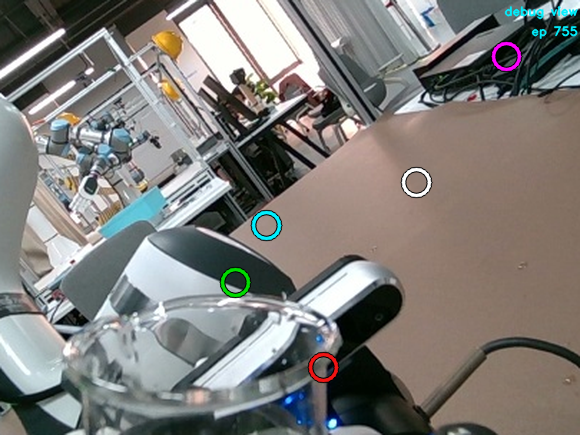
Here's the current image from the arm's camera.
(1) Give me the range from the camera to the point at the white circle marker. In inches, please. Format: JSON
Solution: {"estimate_in": 33.8}
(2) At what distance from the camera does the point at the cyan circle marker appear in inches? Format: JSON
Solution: {"estimate_in": 47.7}
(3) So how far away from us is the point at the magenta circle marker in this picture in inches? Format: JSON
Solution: {"estimate_in": 42.0}
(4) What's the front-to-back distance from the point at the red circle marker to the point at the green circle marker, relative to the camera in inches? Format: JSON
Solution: {"estimate_in": 7.7}
